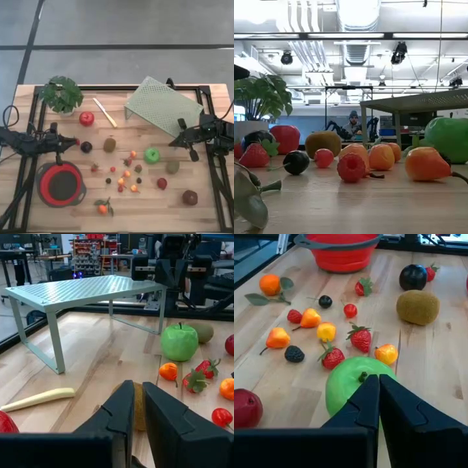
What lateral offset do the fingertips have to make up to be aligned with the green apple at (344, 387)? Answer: Looks like 1 inch left.
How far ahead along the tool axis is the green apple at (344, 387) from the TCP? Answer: 3 inches or so.
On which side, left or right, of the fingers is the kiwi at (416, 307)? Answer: The kiwi at (416, 307)? right.
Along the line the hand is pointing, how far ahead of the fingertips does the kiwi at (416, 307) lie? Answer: Approximately 10 inches.
